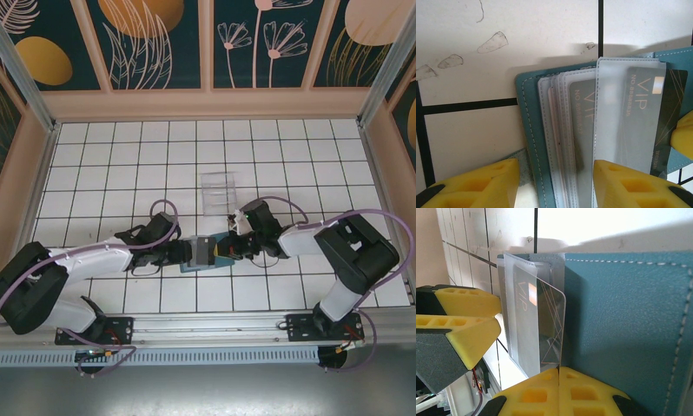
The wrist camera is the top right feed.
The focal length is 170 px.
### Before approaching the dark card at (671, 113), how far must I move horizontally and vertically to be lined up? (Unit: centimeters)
right by 8.2 centimeters, up by 1.4 centimeters

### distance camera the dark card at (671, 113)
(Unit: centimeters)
12.0 centimeters

